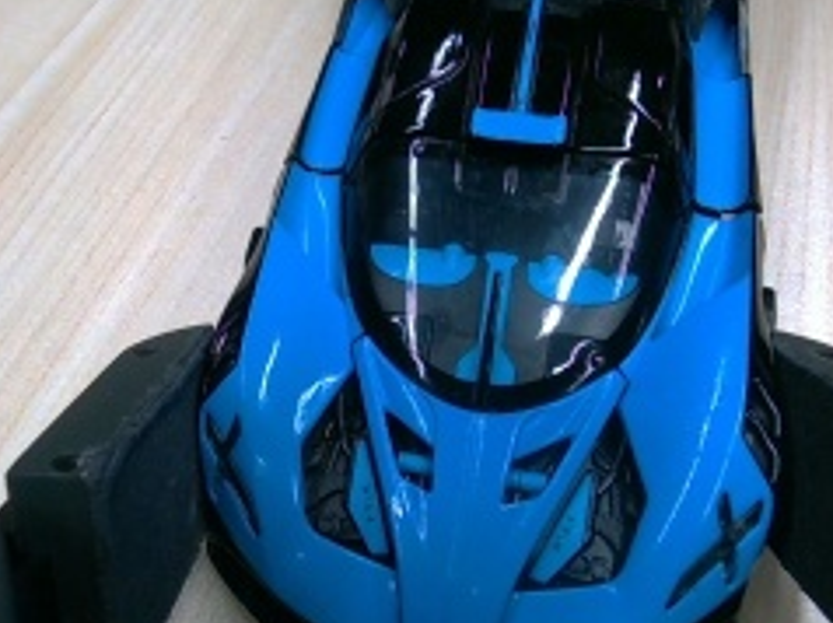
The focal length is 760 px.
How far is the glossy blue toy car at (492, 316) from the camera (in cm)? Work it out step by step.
True size ≈ 6.0 cm
Edges: (225, 316), (768, 316)
Size in pixels = 768 - 225 = 543 px
Depth = focal length * true size / size in pixels = 760 * 6.0 / 543 = 8.4 cm
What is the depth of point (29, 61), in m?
0.15
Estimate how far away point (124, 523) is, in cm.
6.5
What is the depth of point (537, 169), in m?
0.09
